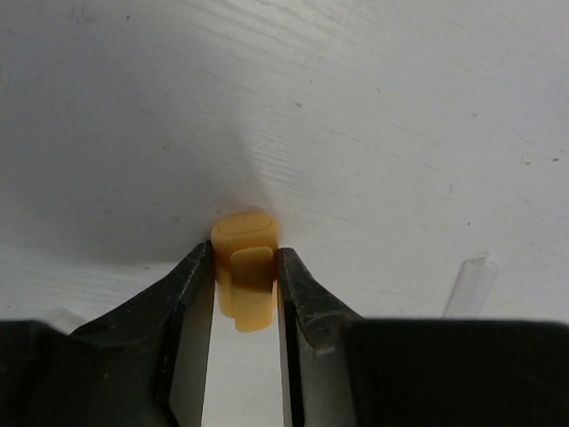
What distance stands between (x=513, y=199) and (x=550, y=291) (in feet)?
0.306

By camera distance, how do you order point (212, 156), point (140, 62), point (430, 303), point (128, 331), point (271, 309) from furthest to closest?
1. point (430, 303)
2. point (271, 309)
3. point (212, 156)
4. point (140, 62)
5. point (128, 331)

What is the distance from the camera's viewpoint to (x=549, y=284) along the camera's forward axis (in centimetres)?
23.9

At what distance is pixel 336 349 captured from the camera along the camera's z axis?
0.140 ft

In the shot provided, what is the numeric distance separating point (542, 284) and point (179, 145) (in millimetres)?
220

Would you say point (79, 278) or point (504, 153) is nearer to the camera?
point (79, 278)

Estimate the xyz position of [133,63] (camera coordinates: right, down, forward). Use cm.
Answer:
(-4.1, -4.0, 10.6)

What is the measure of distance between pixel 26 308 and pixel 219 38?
0.114 metres

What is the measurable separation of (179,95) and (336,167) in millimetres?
60

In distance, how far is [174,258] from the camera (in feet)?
0.481

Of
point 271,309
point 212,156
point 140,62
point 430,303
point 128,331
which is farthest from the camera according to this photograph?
point 430,303

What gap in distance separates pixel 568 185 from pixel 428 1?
124mm

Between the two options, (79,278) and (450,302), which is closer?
(79,278)

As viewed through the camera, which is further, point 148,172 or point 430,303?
point 430,303

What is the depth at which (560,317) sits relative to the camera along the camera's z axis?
0.872ft

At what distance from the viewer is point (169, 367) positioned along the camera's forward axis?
7.1 cm

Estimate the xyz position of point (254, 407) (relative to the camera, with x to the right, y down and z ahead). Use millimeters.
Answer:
(-17, 105, 218)

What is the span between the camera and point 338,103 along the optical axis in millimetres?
132

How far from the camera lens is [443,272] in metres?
0.201

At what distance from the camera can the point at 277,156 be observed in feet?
0.446

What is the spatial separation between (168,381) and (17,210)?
0.084 metres

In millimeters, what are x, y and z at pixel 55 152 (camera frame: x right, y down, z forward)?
(-66, -18, 112)

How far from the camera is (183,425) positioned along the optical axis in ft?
0.278
